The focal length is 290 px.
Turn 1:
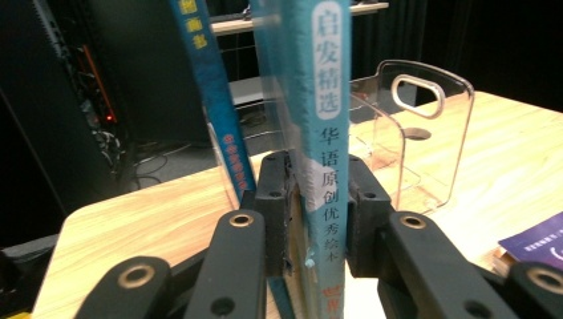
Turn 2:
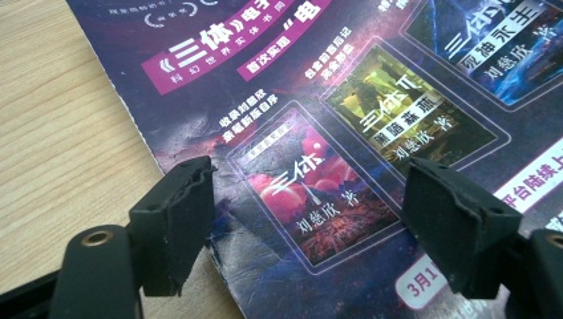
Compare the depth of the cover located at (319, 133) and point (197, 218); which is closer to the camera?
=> Point (197, 218)
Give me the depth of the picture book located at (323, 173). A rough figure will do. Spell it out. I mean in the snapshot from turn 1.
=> Seven centimetres
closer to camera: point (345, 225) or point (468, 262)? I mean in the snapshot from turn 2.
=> Point (468, 262)
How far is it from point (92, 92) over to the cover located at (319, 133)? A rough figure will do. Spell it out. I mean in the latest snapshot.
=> Twelve centimetres
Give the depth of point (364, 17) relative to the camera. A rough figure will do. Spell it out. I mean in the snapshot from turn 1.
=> Two hundred fifteen centimetres
